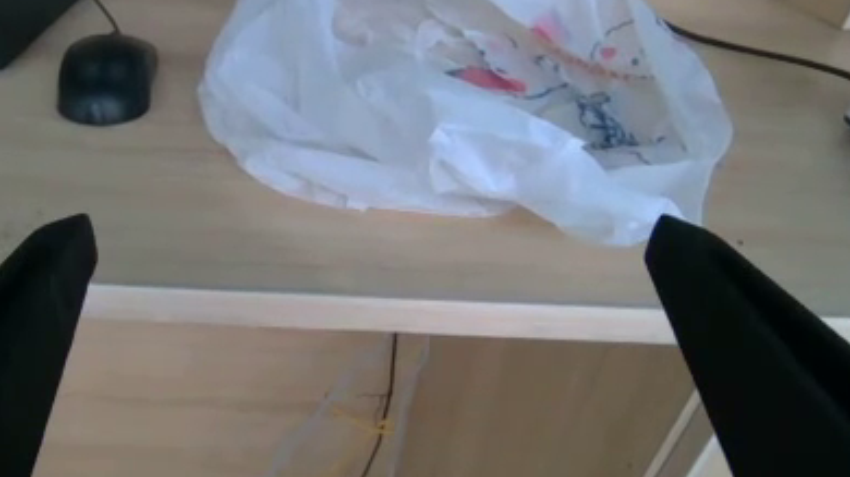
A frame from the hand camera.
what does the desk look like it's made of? It looks like light wood or a wood-effect board.
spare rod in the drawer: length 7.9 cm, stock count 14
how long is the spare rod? 7.9 cm
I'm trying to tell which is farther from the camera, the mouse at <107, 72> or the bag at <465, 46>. The bag
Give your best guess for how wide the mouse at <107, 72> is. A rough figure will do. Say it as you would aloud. Five centimetres
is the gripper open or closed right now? It's open, with the two fingers wide apart.
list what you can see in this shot A white plastic bag with printed drawings, a black computer mouse, some cables, a wooden desk and two black gripper fingers.
